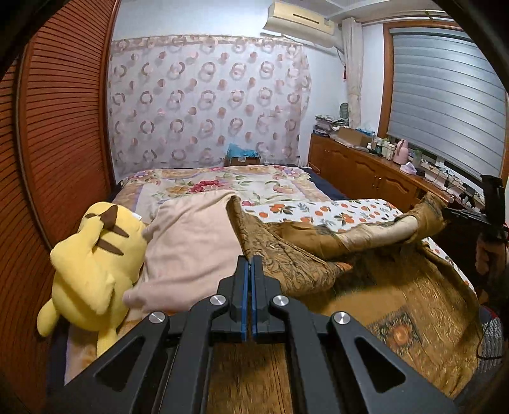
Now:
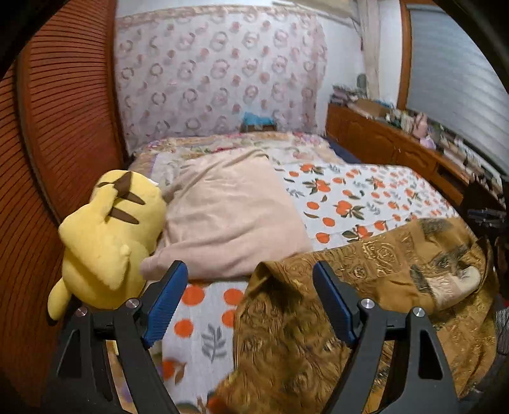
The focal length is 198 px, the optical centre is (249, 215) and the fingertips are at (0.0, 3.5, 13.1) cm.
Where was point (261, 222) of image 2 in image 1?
[224, 265]
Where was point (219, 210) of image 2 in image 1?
[190, 252]
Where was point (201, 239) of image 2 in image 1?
[174, 277]
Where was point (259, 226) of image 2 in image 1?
[222, 268]
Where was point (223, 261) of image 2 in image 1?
[190, 297]
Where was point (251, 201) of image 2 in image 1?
[217, 245]
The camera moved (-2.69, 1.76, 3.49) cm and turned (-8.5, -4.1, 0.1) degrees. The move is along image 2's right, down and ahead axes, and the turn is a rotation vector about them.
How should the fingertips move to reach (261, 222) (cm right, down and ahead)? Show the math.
Match in image 1: (224, 265)
Lens distortion: small
Without the rotation = (224, 265) rotated by (8.5, 4.1, -0.1) degrees = (239, 234)
Disparity in x = 239 - 261 = -22 px
Pixels from centre = 239 - 249 = -10 px
Depth = (focal length × move right - pixels from centre × move ahead) / disparity = (198 × (-2.69) - (-10) × 3.49) / (-22) = (-532.62 - (-34.9)) / (-22) = -497.72 / (-22) = 22.6 cm
Right of the camera = (x - centre x) × depth / focal length = (261 - 249) × 22.6 / 198 = 1.4 cm
Down from the camera = (y - centre y) × depth / focal length = (222 - 215) × 22.6 / 198 = 0.8 cm
From the fingertips = (right, down, depth) - fingertips = (1.4, 0.8, 22.6) - (0.0, 3.5, 13.1) = (1.4, -2.7, 9.5) cm
Is that point where the fingertips would close? no
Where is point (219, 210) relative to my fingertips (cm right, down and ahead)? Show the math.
Match in image 1: (190, 252)
Lens distortion: too large to triangulate
Estimated depth ≈ 23.7 cm
Right of the camera = (x - centre x) × depth / focal length = (219 - 249) × 23.7 / 198 = -3.6 cm
Down from the camera = (y - centre y) × depth / focal length = (210 - 215) × 23.7 / 198 = -0.6 cm
From the fingertips = (right, down, depth) - fingertips = (-3.6, -0.6, 23.7) - (0.0, 3.5, 13.1) = (-3.6, -4.1, 10.6) cm
Is that point where the fingertips would close? no
